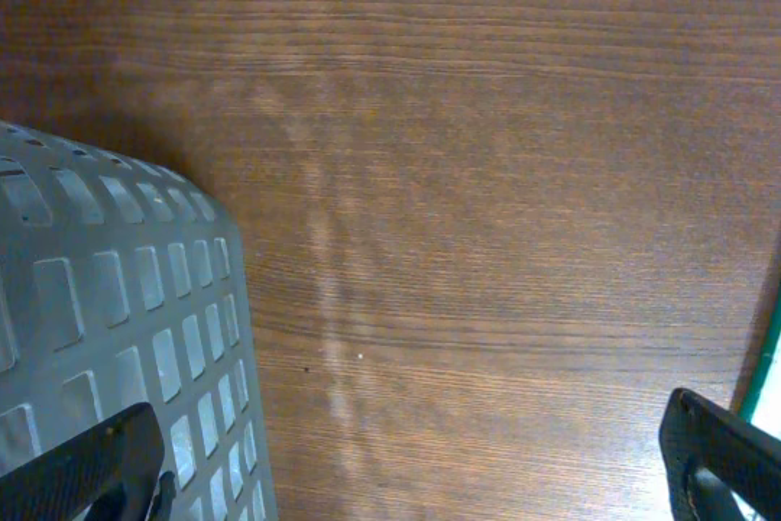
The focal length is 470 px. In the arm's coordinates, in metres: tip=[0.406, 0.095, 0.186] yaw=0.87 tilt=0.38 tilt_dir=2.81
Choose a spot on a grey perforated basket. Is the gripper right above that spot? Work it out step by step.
Grey perforated basket: at (96, 323)
Spot straight below the gripper: (444, 283)
Error right in the picture ≈ -0.105 m
Error up in the picture ≈ 0.007 m, ignoring height (the point only appears below the landing spot because of the viewpoint)
Picture right, in the arm's axes = (cos(yaw), sin(yaw)) = (cos(0.87), sin(0.87)) = (0.645, 0.764)
Picture up, in the arm's axes = (-sin(yaw), cos(yaw)) = (-0.764, 0.645)
Move = error right * picture right + error up * picture up = -0.105 * (0.645, 0.764) + 0.007 * (-0.764, 0.645) = (-0.073, -0.076) m
Goal = tip + move = (0.406, 0.095) + (-0.073, -0.076) = (0.333, 0.019) m
Length of the move = sqrt((-0.073)^2 + (-0.076)^2) = 0.105 m
Lined up (within 0.02 m)? 0.105 >= 0.02, so no
